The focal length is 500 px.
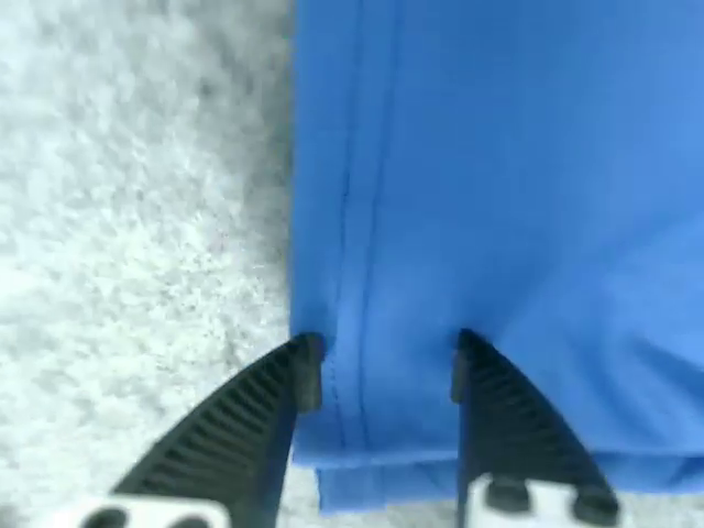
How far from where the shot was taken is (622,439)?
13.7 cm

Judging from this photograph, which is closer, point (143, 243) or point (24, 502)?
point (143, 243)

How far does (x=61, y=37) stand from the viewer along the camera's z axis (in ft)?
0.32

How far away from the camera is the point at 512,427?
92 mm

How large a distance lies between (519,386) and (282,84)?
79 millimetres

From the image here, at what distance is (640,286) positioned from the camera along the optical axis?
120 mm

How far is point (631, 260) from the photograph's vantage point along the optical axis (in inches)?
4.64

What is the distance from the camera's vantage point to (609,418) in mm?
135

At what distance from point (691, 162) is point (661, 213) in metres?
0.01

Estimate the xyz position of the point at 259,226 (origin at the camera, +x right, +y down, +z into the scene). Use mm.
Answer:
(-22, -9, 118)

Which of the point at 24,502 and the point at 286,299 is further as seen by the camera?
the point at 24,502

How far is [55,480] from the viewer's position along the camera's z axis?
0.511ft

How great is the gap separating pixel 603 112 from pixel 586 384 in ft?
0.23

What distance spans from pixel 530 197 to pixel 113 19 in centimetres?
9.3

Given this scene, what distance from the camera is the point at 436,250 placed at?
11.5 centimetres

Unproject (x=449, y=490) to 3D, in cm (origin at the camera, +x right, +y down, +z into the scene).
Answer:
(2.9, 6.6, 14.6)

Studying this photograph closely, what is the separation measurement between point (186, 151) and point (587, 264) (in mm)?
96

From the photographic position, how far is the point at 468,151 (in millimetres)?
106

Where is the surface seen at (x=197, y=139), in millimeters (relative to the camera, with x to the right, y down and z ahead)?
(-33, -27, 108)

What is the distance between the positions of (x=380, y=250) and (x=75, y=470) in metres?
0.12

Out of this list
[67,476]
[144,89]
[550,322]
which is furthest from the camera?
[67,476]

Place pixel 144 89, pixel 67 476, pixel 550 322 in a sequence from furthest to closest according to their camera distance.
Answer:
pixel 67 476
pixel 550 322
pixel 144 89
